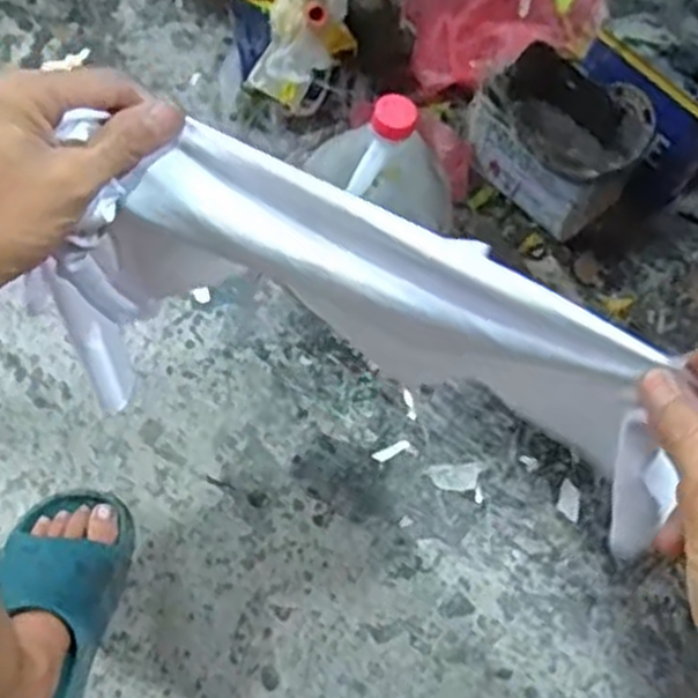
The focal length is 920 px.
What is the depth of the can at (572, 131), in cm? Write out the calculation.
Endpoints: (482, 86), (617, 200)
True size ≈ 19.8 cm
Size in the image = √((617 - 482)² + (200 - 86)²) = 177 px
Depth = focal length × true size / size in the image = 920 × 19.8 / 177 = 102.9 cm
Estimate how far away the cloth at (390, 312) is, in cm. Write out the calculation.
Endpoints: (73, 229), (675, 493)
True size ≈ 31.1 cm
Size in the image = √((675 - 73)² + (493 - 229)²) = 657 px
Depth = focal length × true size / size in the image = 920 × 31.1 / 657 = 43.5 cm
